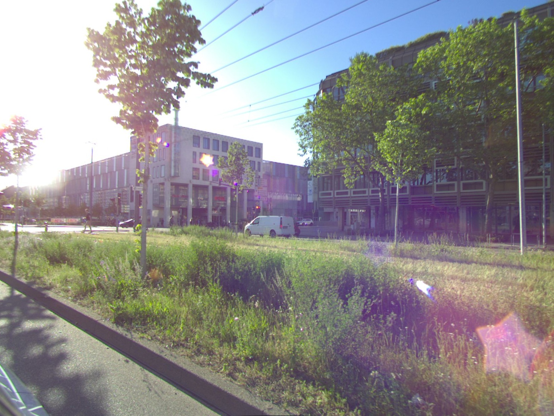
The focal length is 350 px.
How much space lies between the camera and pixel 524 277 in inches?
288

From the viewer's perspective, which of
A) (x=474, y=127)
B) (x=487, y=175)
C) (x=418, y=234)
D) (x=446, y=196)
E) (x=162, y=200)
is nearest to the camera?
(x=474, y=127)

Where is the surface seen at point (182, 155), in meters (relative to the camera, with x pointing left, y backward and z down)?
(20.33, -74.73, -10.94)

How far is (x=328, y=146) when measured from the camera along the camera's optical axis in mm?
33558

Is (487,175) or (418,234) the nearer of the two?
(487,175)

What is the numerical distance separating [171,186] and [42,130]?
64517mm

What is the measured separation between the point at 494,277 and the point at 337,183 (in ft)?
130

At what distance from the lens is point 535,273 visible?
8.17m

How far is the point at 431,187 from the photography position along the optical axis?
37643 millimetres

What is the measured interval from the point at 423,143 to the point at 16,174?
1585 centimetres

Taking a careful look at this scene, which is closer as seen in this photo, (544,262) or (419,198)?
(544,262)

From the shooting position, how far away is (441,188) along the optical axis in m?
36.8

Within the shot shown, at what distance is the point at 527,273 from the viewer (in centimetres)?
819

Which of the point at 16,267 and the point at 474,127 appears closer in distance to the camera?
the point at 16,267

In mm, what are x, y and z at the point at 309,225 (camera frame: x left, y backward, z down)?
(-7219, -77690, 3705)

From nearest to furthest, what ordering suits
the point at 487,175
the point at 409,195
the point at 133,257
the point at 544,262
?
the point at 133,257 → the point at 544,262 → the point at 487,175 → the point at 409,195

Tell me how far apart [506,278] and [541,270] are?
2.96 metres

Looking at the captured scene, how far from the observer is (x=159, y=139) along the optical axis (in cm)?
7436

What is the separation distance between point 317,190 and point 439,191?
15294 mm

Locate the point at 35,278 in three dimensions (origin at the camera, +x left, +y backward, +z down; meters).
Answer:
(5.20, -7.51, 1.48)

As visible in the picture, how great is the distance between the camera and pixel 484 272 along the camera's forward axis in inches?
329

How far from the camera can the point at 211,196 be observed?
7948cm

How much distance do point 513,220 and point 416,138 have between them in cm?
2884
